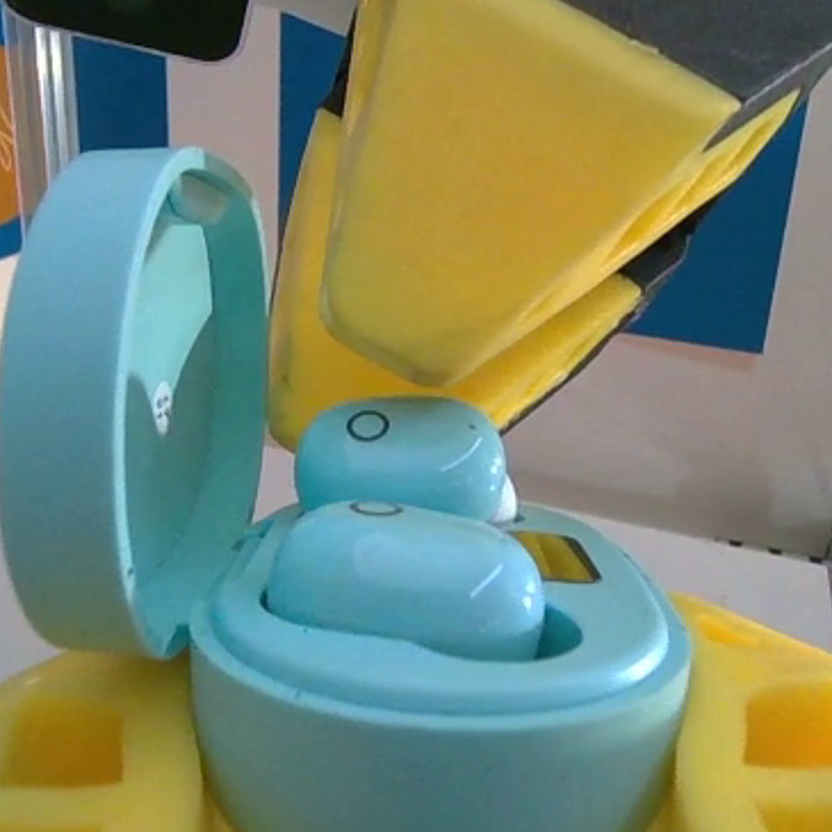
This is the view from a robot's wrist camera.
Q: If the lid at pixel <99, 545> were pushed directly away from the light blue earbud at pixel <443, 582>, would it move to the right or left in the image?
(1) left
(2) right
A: 1
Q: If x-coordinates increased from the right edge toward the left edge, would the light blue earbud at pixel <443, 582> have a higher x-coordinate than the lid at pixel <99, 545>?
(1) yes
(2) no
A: 2
